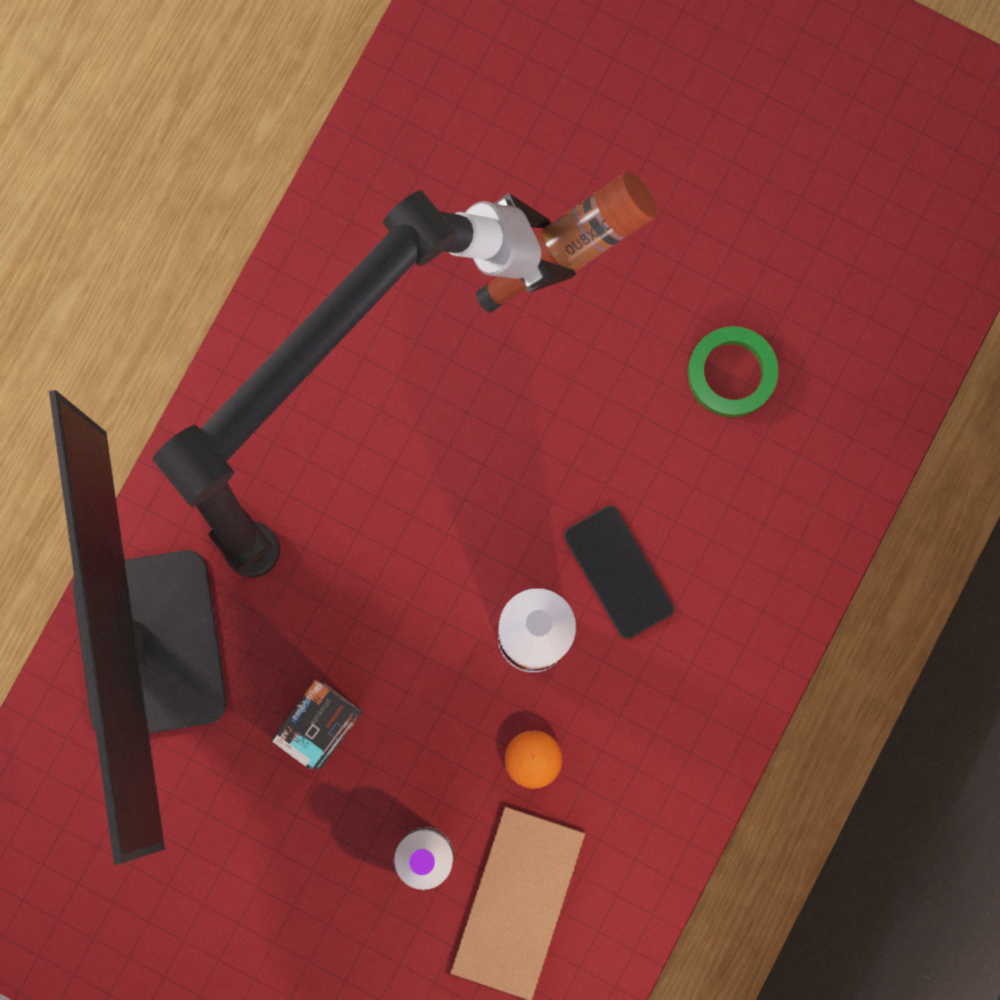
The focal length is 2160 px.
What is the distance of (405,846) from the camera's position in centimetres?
255.2

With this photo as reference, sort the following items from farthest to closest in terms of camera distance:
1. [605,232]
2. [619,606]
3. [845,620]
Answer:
[845,620] > [619,606] > [605,232]

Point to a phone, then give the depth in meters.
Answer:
(618,572), 2.719 meters

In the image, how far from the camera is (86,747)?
2698 mm

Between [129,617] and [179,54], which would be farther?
[179,54]

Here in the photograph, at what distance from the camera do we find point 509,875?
2.663m

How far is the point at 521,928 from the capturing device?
265.6 cm

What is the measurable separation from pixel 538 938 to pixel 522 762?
8.66 inches

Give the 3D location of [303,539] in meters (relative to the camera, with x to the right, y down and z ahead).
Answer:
(-0.248, 0.050, 2.729)

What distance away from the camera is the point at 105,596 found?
2.402m

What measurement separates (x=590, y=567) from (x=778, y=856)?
1009 millimetres

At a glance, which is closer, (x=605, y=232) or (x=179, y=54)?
(x=605, y=232)

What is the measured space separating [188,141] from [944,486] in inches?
54.97

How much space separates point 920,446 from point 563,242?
62.0cm

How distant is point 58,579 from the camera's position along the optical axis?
3572 millimetres

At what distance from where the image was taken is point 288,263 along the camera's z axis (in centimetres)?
276.9

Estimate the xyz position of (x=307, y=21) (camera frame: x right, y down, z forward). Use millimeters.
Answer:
(-328, -815, 3683)

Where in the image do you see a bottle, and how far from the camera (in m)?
(583,233), 2.388 m

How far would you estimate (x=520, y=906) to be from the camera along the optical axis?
2.659m
